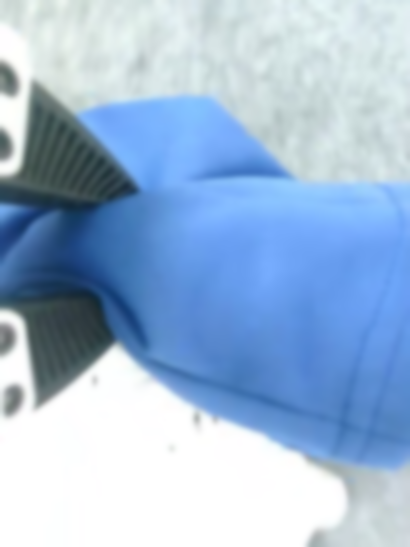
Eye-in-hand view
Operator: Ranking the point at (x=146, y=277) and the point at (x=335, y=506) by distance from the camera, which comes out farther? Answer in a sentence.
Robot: The point at (x=335, y=506) is the more distant one.
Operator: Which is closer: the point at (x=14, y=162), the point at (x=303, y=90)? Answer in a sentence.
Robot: The point at (x=14, y=162) is nearer.
